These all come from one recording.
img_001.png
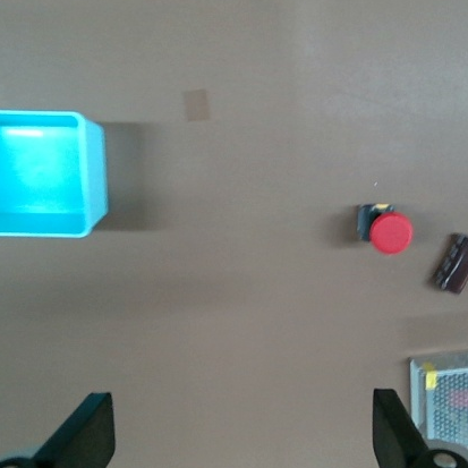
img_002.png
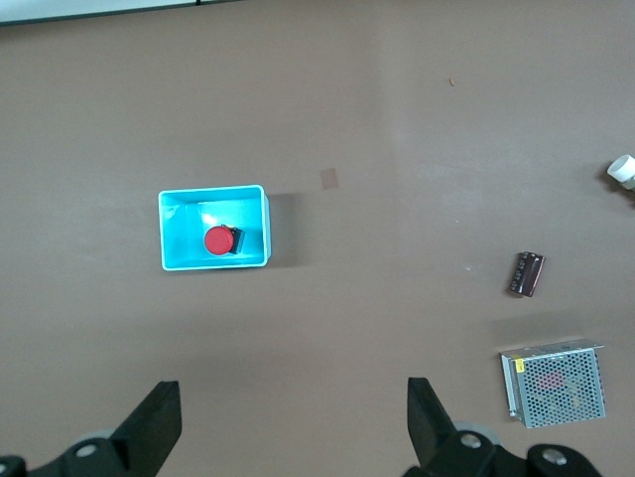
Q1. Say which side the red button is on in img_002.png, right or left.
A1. Left

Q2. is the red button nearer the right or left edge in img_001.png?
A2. Right

